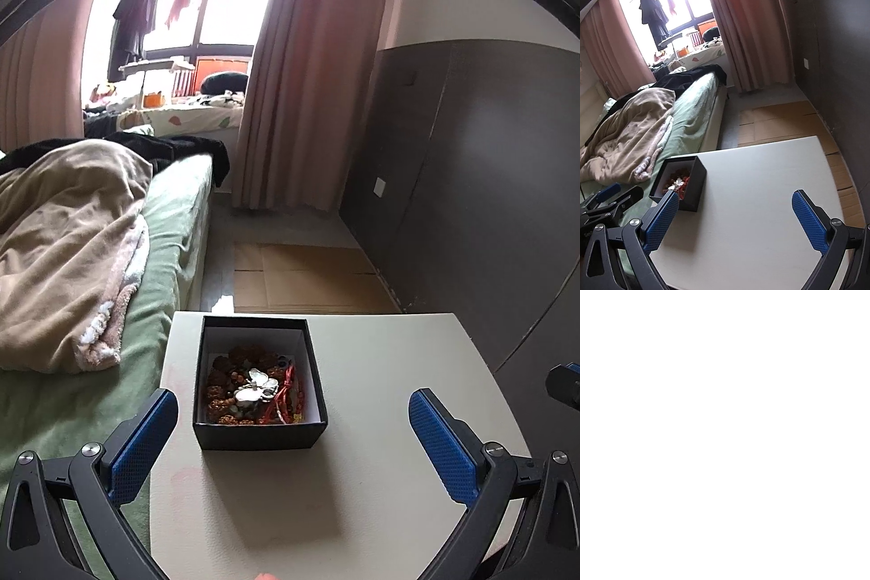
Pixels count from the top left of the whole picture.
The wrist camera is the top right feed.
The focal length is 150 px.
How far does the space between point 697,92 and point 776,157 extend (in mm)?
738

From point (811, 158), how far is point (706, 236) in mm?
279

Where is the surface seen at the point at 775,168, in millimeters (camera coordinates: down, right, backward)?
(52, 110, -306)

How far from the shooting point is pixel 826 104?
0.819 m

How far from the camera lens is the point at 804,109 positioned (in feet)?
3.676

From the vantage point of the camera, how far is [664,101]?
0.712 metres

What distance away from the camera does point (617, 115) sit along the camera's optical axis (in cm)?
68.1

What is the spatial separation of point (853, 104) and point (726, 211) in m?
0.745

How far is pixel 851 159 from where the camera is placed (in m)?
0.573

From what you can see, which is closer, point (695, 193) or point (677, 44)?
point (695, 193)

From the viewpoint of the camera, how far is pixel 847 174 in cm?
59.3

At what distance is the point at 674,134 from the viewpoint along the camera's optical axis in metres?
0.588

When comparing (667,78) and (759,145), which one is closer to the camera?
(759,145)

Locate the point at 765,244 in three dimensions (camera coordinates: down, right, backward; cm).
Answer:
(17.1, 6.7, -20.0)

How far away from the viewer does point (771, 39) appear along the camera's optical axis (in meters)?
1.127

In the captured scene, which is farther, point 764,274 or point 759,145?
point 759,145

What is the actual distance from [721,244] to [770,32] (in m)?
1.623
